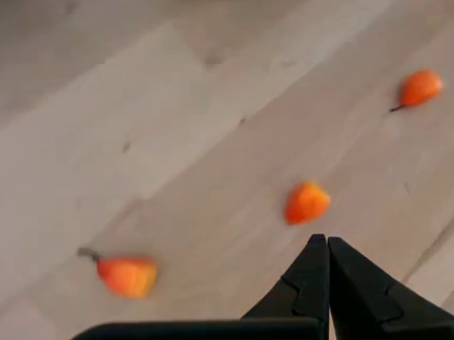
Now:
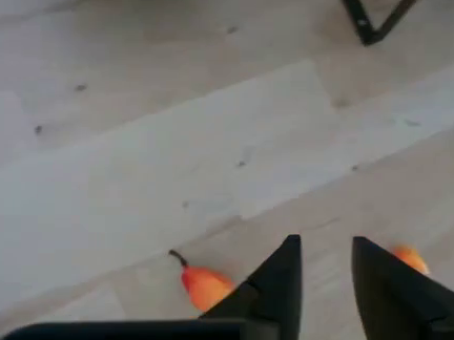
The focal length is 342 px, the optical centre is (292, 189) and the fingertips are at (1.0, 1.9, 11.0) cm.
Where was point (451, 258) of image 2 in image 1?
[351, 182]
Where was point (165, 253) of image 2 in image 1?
[75, 253]
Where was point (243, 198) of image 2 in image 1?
[137, 181]
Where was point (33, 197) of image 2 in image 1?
out of view
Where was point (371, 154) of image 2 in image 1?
[254, 104]
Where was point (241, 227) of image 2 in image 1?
[144, 209]
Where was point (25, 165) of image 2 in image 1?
out of view
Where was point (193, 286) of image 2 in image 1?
[110, 277]
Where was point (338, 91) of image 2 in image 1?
[207, 49]
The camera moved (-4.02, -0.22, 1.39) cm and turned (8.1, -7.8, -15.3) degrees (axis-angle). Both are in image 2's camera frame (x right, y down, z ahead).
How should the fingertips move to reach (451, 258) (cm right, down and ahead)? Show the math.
In image 1: (351, 182)
Lens distortion: small
With the camera's turn undone = (351, 182) rotated by (-8.1, 7.8, 15.3) degrees = (394, 254)
Parallax in x = 394 - 451 = -57 px
Pixels from centre = 394 - 292 = 102 px
Depth = (focal length × move right - pixels from centre × move ahead) / parallax = (342 × (-4.02) - 102 × 1.39) / (-57) = (-1374.84 - 141.78) / (-57) = -1516.62 / (-57) = 26.6 cm
Right of the camera ≈ 12.4 cm
Down from the camera ≈ 5.5 cm
Offset = (right, down, depth) - fingertips = (12.4, 5.5, 26.6) - (1.0, 1.9, 11.0) = (11.4, 3.6, 15.6) cm
Would the fingertips close on that exact spot? no
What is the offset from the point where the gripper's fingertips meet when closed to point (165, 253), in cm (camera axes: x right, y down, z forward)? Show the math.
In image 1: (75, 253)
Lens distortion: small
With the camera's turn undone = (75, 253) rotated by (-8.1, 7.8, 15.3) degrees = (116, 246)
Parallax in x = 116 - 165 = -49 px
Pixels from centre = 116 - 292 = -176 px
Depth = (focal length × move right - pixels from centre × move ahead) / parallax = (342 × (-4.02) - (-176) × 1.39) / (-49) = (-1374.84 - (-244.64)) / (-49) = -1130.2 / (-49) = 23.1 cm
Right of the camera = (x - centre x) × depth / focal length = (165 - 292) × 23.1 / 342 = -8.6 cm
Down from the camera = (y - centre y) × depth / focal length = (253 - 189) × 23.1 / 342 = 4.3 cm
Offset = (right, down, depth) - fingertips = (-8.6, 4.3, 23.1) - (1.0, 1.9, 11.0) = (-9.6, 2.4, 12.1) cm
Would the fingertips close on that exact spot? no
